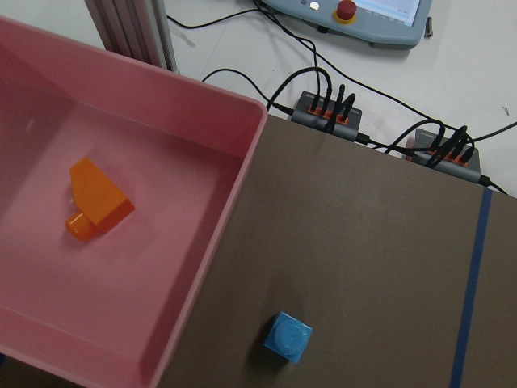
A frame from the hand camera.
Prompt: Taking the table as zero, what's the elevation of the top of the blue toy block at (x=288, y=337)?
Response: 5.7 cm

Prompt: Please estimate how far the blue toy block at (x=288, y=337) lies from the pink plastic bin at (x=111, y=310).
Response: 16.6 cm

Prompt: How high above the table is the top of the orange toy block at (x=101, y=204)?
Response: 3.5 cm

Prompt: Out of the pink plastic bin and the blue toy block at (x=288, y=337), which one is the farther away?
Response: the pink plastic bin

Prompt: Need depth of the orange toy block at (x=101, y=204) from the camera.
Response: 34.4 cm

